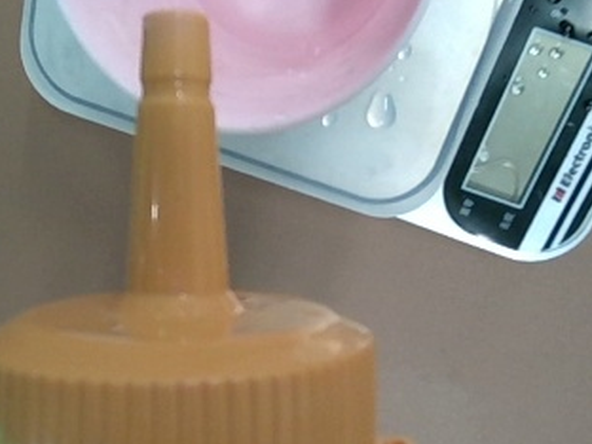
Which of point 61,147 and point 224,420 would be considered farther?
point 61,147

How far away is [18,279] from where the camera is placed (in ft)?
1.057

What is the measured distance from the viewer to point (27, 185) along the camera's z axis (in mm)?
304

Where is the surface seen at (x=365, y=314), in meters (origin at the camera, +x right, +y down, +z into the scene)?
(0.028, 0.038, 0.300)

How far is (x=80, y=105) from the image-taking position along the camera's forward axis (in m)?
0.249

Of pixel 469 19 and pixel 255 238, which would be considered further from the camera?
pixel 255 238

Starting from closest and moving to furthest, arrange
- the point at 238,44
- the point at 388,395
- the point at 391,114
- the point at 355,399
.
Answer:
the point at 238,44
the point at 391,114
the point at 355,399
the point at 388,395

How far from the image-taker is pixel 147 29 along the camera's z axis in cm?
12.9

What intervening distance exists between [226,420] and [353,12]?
16.1 centimetres

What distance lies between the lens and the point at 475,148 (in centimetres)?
24.8

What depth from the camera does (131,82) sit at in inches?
6.11

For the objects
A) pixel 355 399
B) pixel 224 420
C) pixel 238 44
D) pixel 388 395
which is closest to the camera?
pixel 224 420

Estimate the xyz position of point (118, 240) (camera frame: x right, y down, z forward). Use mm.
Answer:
(-75, 8, 306)

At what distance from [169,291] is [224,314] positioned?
0.010 m

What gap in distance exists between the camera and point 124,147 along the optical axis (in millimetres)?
291

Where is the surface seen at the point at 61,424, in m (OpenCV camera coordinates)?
(-0.023, 0.019, 0.068)

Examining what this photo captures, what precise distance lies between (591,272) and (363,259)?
0.085m

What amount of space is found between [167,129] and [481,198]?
163mm

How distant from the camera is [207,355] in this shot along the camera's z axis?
74 millimetres

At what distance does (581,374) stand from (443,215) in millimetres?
96

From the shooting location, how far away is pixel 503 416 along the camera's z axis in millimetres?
306

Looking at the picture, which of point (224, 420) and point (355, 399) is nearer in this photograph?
point (224, 420)

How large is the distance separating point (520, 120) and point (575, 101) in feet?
0.056
